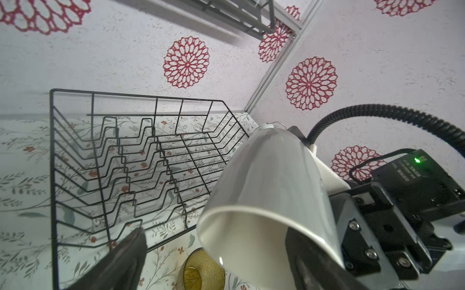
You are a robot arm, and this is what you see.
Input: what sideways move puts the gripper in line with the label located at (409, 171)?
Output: right by 15.7 centimeters
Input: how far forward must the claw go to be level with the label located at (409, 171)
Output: 4.8 centimeters
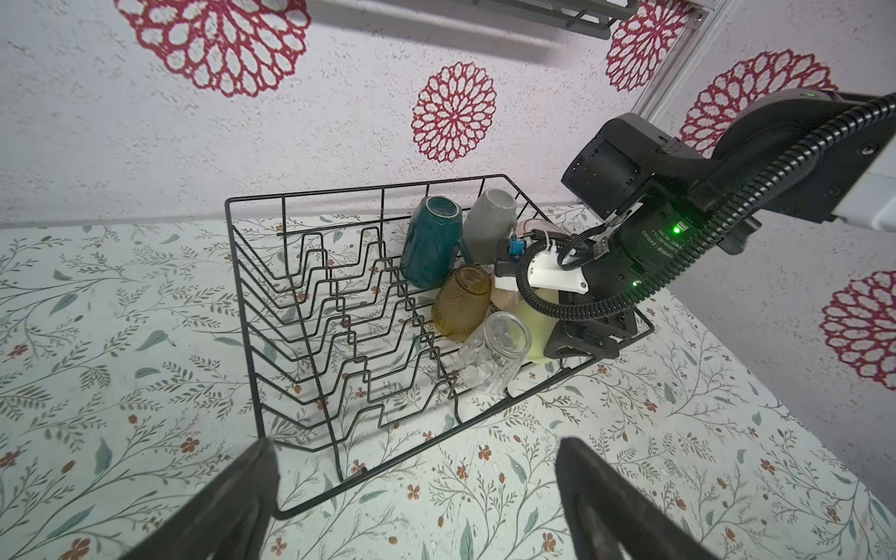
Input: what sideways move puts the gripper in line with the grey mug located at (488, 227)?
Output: right by 9.8 centimeters
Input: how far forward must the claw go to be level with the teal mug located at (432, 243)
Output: 33.3 centimeters
